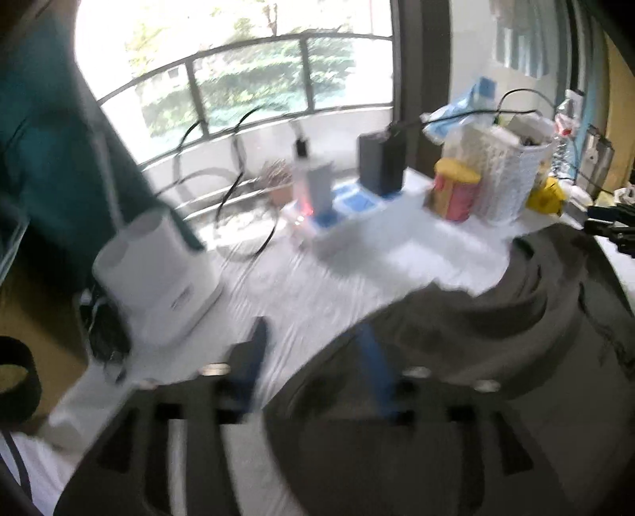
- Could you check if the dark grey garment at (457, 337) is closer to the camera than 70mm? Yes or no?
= no
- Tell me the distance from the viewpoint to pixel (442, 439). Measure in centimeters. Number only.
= 4.6
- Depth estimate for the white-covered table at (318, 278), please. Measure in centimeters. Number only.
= 22.1
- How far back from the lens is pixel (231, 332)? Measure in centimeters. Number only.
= 18.7
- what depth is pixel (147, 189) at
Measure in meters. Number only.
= 0.177
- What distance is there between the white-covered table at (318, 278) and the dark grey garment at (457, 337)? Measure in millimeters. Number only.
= 130
